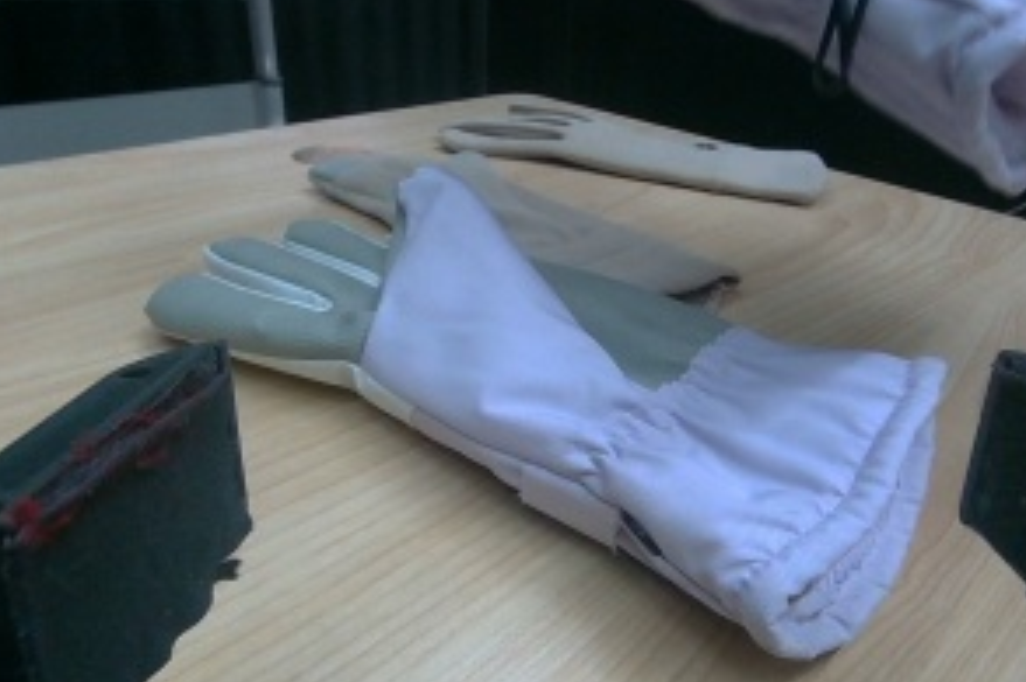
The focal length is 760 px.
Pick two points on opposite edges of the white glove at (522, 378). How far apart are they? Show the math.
Actual size ≈ 24.4 cm
Edges: (210, 259), (913, 529)
Size in pixels = sqrt((913 - 210)^2 + (529 - 259)^2) = 753 px
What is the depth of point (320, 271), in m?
0.269
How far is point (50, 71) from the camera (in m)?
1.433
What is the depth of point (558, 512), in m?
0.189
